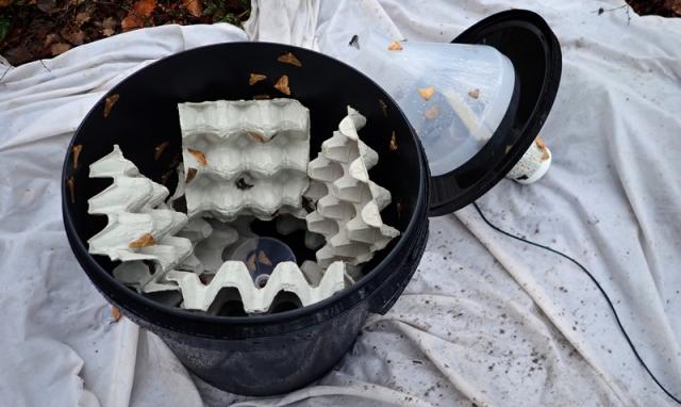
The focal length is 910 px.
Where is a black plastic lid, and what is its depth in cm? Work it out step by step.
Location: (520, 110)
Edges: (454, 210), (540, 16)
Size in the image = sqrt((540 - 454)**2 + (210 - 16)**2) = 212 px
Real size ~ 30.3 cm
Distance from the camera = focal length * real size / size in the image = 910 * 30.3 / 212 = 130.1 cm
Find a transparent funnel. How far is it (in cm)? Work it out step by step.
Location: (441, 91)
Edges: (353, 39), (496, 127)
Size in the image = sqrt((496 - 353)**2 + (127 - 39)**2) = 168 px
Real size ~ 24.0 cm
Distance from the camera = focal length * real size / size in the image = 910 * 24.0 / 168 = 130.0 cm
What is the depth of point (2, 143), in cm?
146.0
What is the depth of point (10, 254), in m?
1.374
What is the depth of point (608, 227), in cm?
142.0
